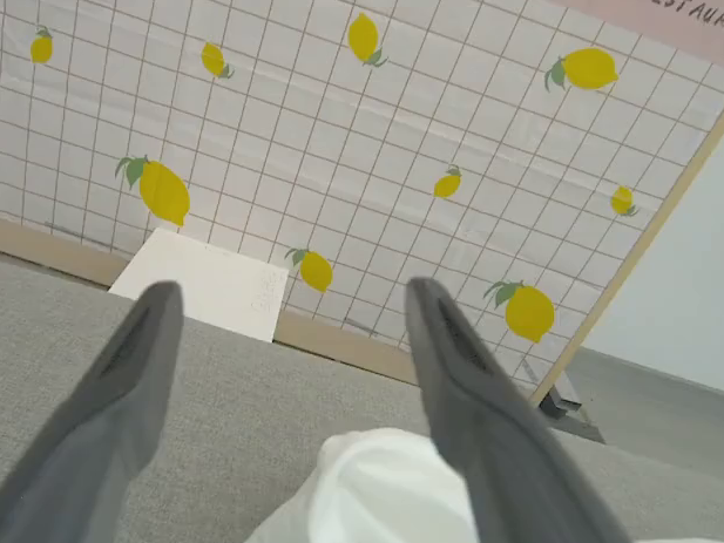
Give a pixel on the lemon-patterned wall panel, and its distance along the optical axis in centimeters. (255, 92), 74.9 centimeters
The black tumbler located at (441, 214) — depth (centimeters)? I'd need a view that shows the black tumbler, and this one doesn't.
